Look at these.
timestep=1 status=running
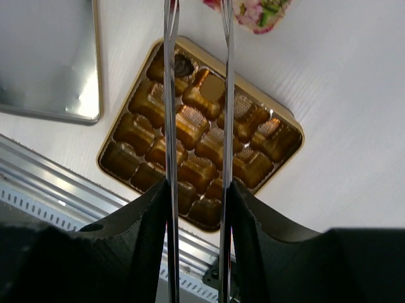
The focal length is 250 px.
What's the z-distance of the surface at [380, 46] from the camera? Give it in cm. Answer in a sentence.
Its depth is about 26 centimeters.
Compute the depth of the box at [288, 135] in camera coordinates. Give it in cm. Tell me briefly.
28 centimeters or so.
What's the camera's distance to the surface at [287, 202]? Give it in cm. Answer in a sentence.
That's 35 centimeters.
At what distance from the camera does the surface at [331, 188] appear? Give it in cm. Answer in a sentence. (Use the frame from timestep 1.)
The surface at [331, 188] sits about 33 centimeters away.
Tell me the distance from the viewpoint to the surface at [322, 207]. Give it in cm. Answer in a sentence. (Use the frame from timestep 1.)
The depth is 35 centimeters.
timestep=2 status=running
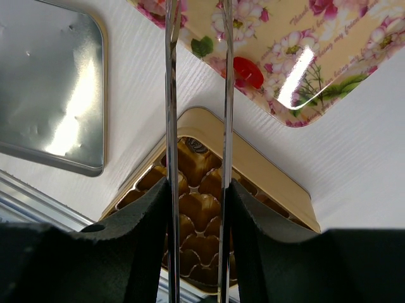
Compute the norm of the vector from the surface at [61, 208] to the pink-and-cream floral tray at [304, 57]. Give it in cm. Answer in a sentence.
The distance is about 37 centimeters.
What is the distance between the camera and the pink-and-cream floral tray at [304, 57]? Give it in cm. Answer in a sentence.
That's 20 centimeters.
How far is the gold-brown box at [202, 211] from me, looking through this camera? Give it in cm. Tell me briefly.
Estimated at 27 centimeters.
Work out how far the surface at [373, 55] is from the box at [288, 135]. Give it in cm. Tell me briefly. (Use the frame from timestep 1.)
Just about 12 centimeters.
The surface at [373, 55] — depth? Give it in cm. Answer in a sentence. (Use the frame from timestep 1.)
The depth is 26 centimeters.
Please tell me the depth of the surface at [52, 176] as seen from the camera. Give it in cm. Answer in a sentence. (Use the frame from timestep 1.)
I'd say 39 centimeters.
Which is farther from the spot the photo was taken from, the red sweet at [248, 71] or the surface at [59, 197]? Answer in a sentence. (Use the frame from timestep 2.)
The surface at [59, 197] is deeper.
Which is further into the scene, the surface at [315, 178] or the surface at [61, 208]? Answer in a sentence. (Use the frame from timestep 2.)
The surface at [61, 208] is further.
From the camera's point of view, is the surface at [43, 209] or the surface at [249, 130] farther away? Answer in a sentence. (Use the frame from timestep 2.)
It would be the surface at [43, 209].
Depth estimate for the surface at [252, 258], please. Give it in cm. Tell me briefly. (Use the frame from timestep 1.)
Approximately 7 centimeters.
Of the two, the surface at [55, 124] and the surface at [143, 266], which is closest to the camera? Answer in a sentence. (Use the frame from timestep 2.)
It's the surface at [143, 266].
